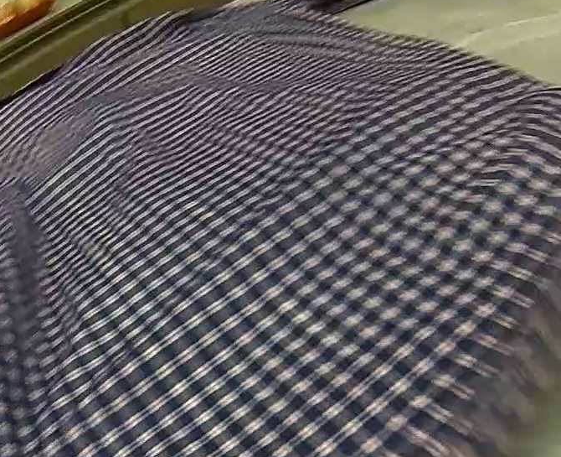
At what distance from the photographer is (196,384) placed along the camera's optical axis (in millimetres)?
236

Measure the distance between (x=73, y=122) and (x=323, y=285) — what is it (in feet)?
1.24

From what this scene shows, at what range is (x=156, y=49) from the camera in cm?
64.8

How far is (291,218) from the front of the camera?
310mm

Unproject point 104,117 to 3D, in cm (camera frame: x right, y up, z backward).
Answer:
(-15.1, 10.0, -52.7)

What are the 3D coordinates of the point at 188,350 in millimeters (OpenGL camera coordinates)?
(-38, -50, -253)

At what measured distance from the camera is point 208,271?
294mm

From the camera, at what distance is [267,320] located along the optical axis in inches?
10.01

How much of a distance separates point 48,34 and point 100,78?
0.94 metres

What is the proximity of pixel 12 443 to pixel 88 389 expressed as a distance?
0.04m

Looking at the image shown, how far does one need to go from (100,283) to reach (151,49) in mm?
406

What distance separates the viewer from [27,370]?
277 millimetres

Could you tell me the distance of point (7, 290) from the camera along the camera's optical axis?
33.9cm

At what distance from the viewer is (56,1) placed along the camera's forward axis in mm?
1617

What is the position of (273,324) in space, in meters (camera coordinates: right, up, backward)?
(-0.003, -0.039, -0.250)

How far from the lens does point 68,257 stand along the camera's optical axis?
1.161 ft
